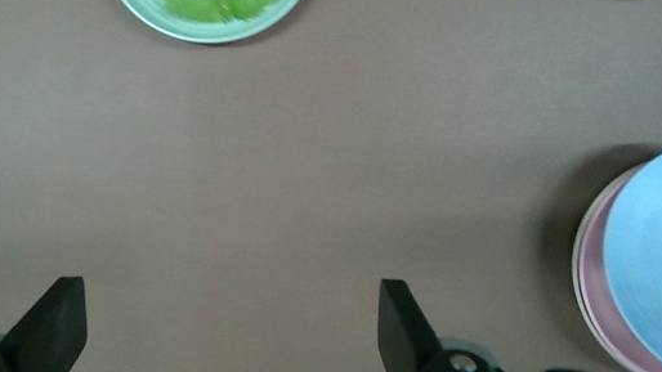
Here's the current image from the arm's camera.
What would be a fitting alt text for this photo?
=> A robot gripper's black fingers over a plain surface with colourful dishes at the edges.
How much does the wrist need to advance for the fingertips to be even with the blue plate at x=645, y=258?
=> 25.1 centimetres ahead.
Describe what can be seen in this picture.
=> Two black gripper fingers show at the bottom of a plain greyish-brown surface, with a pale green dish holding something bright green at the top and a stack of round dishes, blue uppermost, at the right.
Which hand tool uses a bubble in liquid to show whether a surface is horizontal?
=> A spirit level
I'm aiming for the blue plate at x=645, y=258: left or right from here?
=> My answer: right.
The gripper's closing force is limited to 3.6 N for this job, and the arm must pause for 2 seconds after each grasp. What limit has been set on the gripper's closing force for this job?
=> The closing force is limited to 3.6 N.
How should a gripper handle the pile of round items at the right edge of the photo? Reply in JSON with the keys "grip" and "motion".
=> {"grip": "hold the rim gently", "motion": "lift slowly and keep level so the pile does not slide"}
